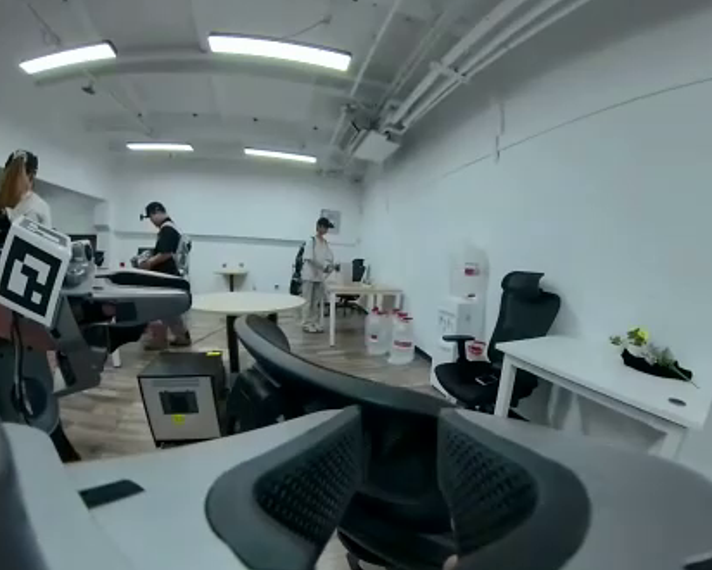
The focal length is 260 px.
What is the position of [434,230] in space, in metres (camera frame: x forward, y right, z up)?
(3.251, 1.016, 0.712)

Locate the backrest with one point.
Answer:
(305, 370)

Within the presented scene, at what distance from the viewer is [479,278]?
7.574 ft

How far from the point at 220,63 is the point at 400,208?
11.895 feet

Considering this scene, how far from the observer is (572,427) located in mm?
1318

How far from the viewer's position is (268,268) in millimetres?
6510

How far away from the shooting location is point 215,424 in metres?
1.520

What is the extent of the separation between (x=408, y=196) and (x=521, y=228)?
244.4 centimetres

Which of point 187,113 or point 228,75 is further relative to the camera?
point 187,113

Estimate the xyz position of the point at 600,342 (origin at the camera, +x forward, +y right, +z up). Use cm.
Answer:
(119.9, 149.6, -37.7)

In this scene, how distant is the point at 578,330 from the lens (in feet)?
4.485

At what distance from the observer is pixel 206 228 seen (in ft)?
19.741

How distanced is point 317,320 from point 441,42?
455.5 cm

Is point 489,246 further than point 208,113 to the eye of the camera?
No

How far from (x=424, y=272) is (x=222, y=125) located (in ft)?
16.881

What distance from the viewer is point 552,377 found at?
99.2cm

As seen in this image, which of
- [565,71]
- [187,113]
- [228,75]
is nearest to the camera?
[565,71]

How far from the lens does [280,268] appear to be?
6.587m
